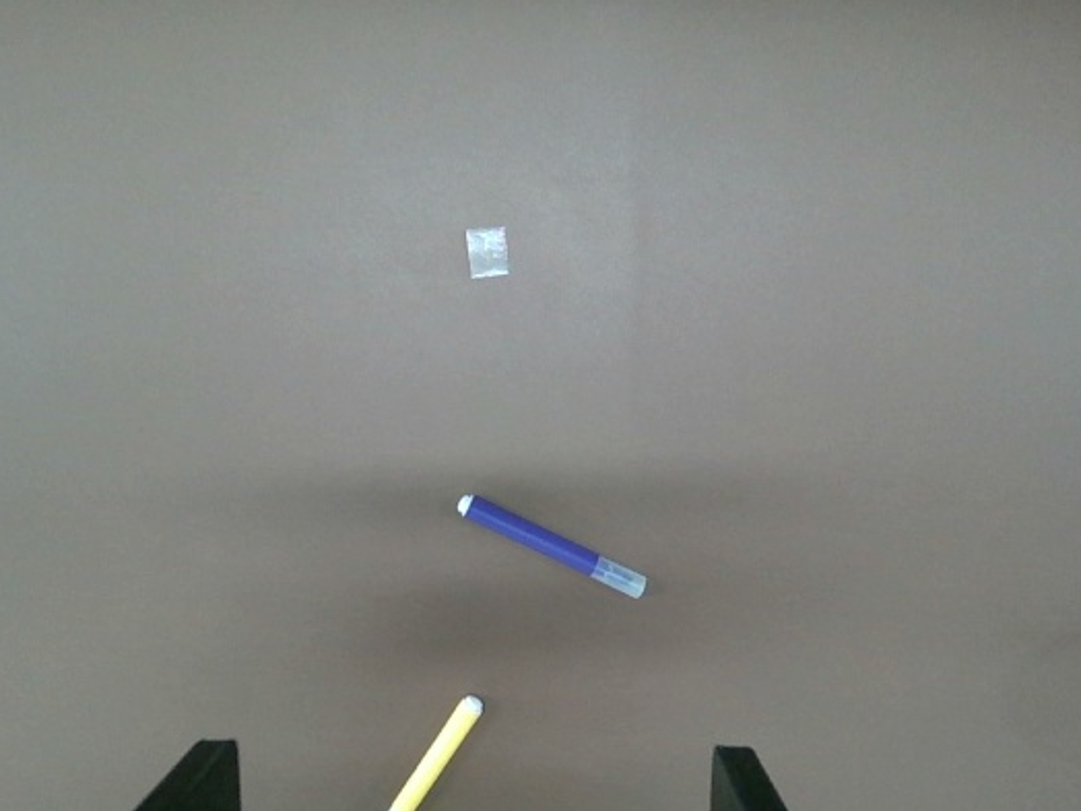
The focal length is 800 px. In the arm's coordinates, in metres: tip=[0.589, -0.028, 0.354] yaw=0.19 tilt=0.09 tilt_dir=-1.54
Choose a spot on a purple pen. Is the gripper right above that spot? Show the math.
Purple pen: pixel (473, 508)
Where the gripper would land: (520, 458)
Offset right in the image ≈ -0.030 m
Offset up in the image ≈ -0.031 m
Image right, in the arm's axes = (cos(yaw), sin(yaw)) = (cos(0.19), sin(0.19)) = (0.982, 0.189)
Image up, in the arm's axes = (-sin(yaw), cos(yaw)) = (-0.189, 0.982)
Move = offset right · image right + offset up · image up = -0.030 · (0.982, 0.189) + (-0.031) · (-0.189, 0.982) = (-0.024, -0.036) m
New position = tip + move = (0.589, -0.028) + (-0.024, -0.036) = (0.565, -0.064) m
Distance to move = √((-0.024)² + (-0.036)²) = 0.043 m
Lined up (within 0.02 m)? 0.043 ≥ 0.02, so no
